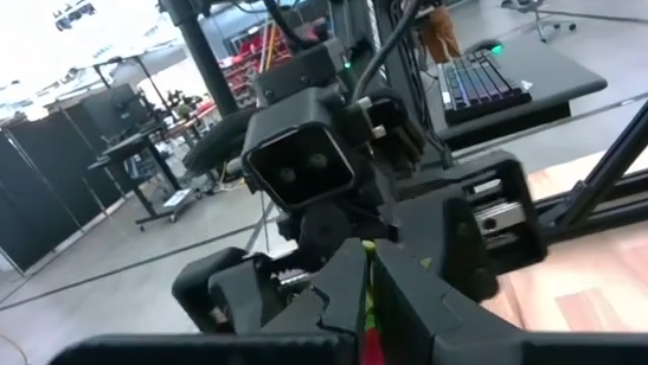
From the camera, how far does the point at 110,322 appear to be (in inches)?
102.76

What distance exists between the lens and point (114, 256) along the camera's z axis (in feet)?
12.683

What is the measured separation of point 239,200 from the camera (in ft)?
12.275

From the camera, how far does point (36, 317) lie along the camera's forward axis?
3.254m

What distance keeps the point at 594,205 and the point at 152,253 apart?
11.888ft

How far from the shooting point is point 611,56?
3012 mm

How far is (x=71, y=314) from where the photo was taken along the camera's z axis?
3.002m

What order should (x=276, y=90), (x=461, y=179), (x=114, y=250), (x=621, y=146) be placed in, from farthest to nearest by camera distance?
(x=114, y=250)
(x=621, y=146)
(x=276, y=90)
(x=461, y=179)

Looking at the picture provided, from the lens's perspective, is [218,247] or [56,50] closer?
[218,247]

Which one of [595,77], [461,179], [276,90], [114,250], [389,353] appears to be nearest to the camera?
[389,353]

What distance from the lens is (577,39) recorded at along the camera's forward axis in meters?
3.727

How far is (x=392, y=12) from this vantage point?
42.8cm

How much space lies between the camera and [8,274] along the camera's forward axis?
4.589m

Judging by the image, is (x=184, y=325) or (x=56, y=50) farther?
(x=56, y=50)

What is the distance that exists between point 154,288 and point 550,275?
2.867m

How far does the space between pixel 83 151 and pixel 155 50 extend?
1.625 metres

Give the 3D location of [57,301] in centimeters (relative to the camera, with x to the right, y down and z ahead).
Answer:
(-232.4, 103.9, 335.1)

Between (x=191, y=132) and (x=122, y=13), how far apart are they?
5.019 ft

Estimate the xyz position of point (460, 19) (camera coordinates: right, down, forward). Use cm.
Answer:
(181.8, -217.1, 508.0)

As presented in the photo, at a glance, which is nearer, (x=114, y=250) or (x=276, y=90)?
(x=276, y=90)

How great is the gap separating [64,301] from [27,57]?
9.529 feet

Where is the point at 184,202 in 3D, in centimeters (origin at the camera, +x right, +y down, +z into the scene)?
(-151.9, 21.3, 420.2)

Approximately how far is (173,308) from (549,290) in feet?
8.023
